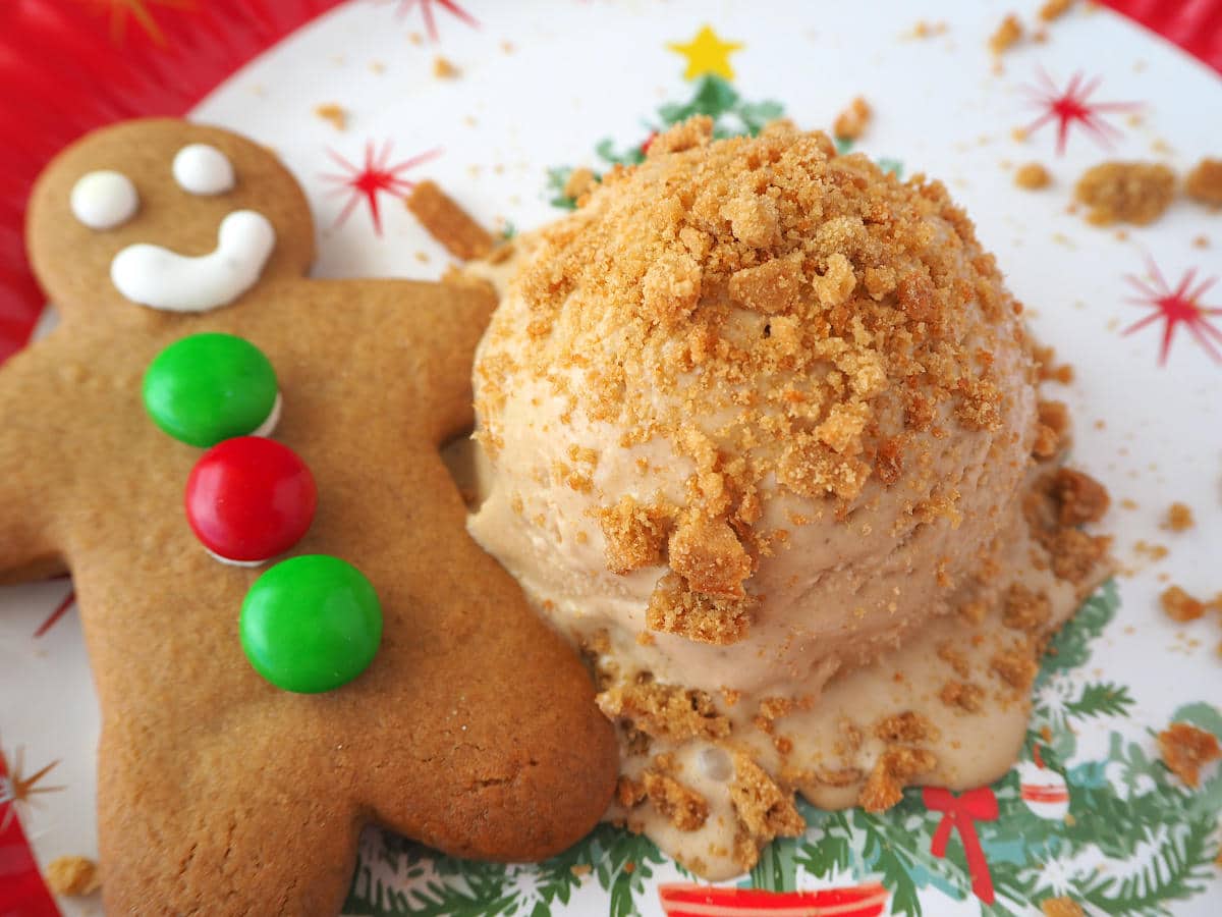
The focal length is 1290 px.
Of the gingerbread cookie head at (164, 221) and the scoop of ice cream at (750, 412), the more remote from the camera is the gingerbread cookie head.
The object referred to as the white icing smile at (201, 271) is roughly 1.8 centimeters long.
The width of the green candy button at (311, 624) is 1.4 centimeters.
Width-wise, the scoop of ice cream at (750, 412) comes in at 5.3 centimeters.
From one end to the other, the gingerbread cookie head at (164, 221) is roughly 3.2 centimeters.
The red candy button at (250, 499) is approximately 1.3 centimeters in width.
The image puts the red candy button at (250, 499) at a depth of 12.4 centimeters.
